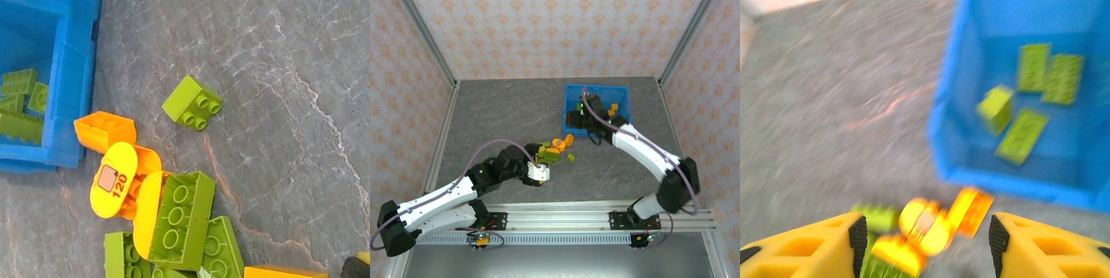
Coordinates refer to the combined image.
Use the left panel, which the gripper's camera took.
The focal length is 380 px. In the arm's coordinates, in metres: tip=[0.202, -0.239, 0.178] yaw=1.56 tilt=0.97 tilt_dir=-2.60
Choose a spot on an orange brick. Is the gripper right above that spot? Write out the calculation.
Orange brick: pixel (105, 131)
Going straight down, the gripper lands at: (339, 258)
Offset right in the picture ≈ -0.158 m
Offset up in the picture ≈ 0.101 m
Picture right, in the arm's axes = (cos(yaw), sin(yaw)) = (cos(1.56), sin(1.56)) = (0.011, 1.000)
Picture up, in the arm's axes = (-sin(yaw), cos(yaw)) = (-1.000, 0.011)
Move = offset right * picture right + offset up * picture up = -0.158 * (0.011, 1.000) + 0.101 * (-1.000, 0.011) = (-0.103, -0.157) m
New position = tip + move = (0.202, -0.239) + (-0.103, -0.157) = (0.099, -0.396) m
Distance to move = sqrt((-0.103)^2 + (-0.157)^2) = 0.188 m
Lined up (within 0.02 m)? 0.188 >= 0.02, so no
